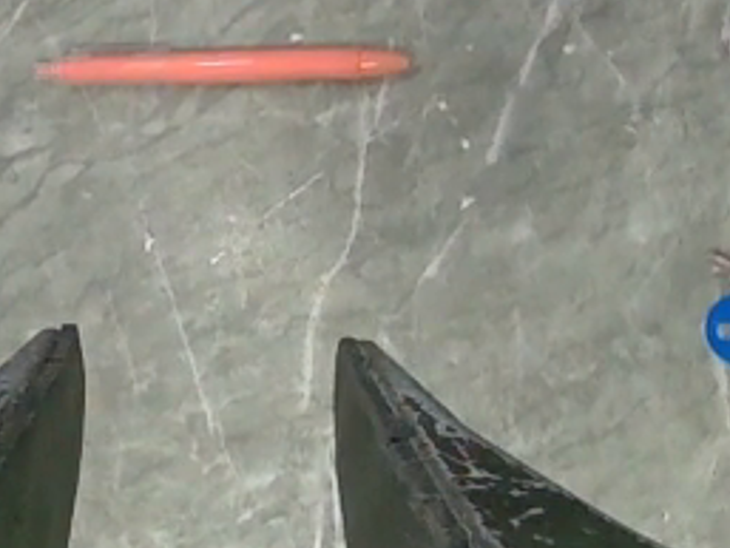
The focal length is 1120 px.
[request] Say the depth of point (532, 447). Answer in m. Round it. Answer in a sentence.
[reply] Point (532, 447) sits 0.37 m from the camera.
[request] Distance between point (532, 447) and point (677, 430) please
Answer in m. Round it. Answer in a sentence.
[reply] Taking depth into account, point (532, 447) and point (677, 430) are 0.04 m apart.
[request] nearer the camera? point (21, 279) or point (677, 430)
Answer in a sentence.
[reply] Comparing point (21, 279) and point (677, 430), the smaller distance from the camera belongs to point (677, 430).
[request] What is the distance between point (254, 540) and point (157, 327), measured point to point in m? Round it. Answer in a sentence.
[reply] The real-world distance between point (254, 540) and point (157, 327) is approximately 0.08 m.
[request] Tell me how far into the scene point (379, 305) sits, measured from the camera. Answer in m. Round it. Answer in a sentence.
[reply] From the viewpoint of this photo, point (379, 305) is 0.38 m away.
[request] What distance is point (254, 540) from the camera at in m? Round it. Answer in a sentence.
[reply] From the viewpoint of this photo, point (254, 540) is 0.38 m away.
